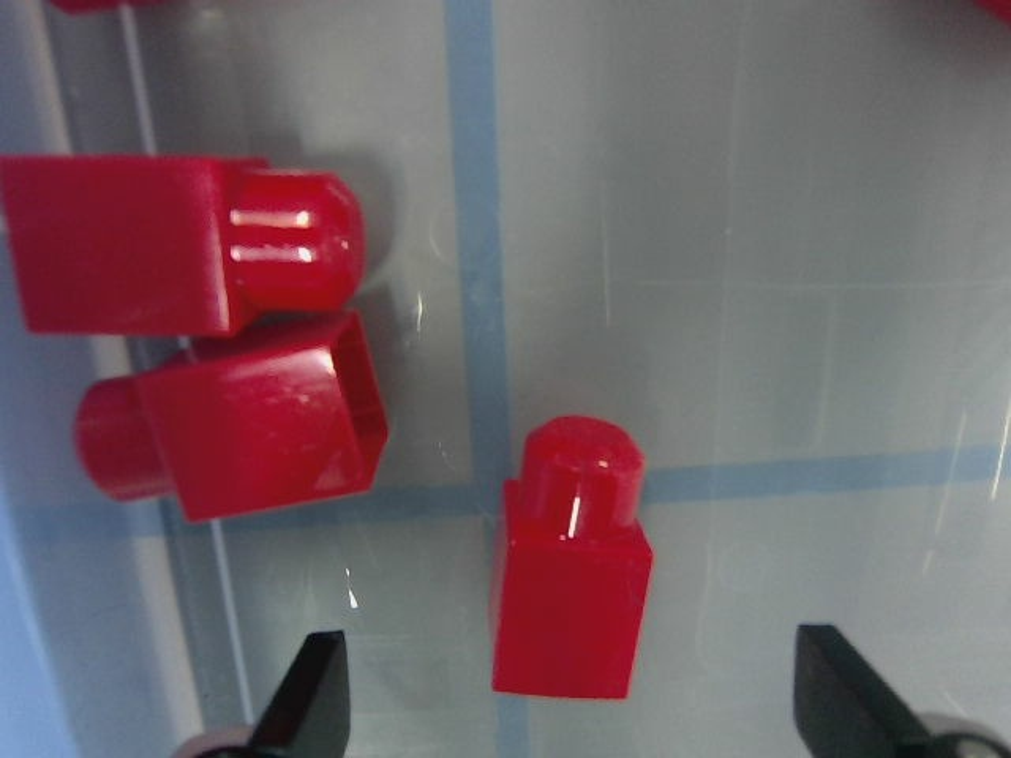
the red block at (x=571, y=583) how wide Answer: Just about 3.0 centimeters.
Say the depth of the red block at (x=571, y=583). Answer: It's 15.0 centimeters away.
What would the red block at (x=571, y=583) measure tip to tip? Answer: Best guess, 6.1 centimeters.
